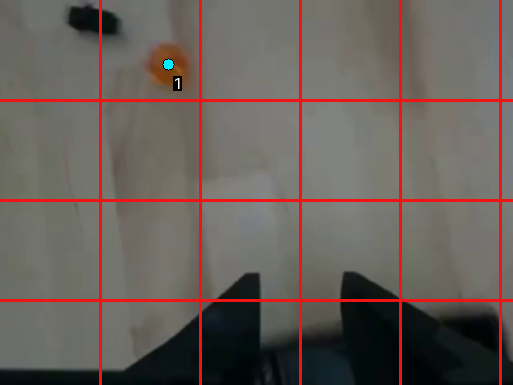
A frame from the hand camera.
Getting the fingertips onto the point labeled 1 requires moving 3 inches left, 2 inches up and 6 inches forward.
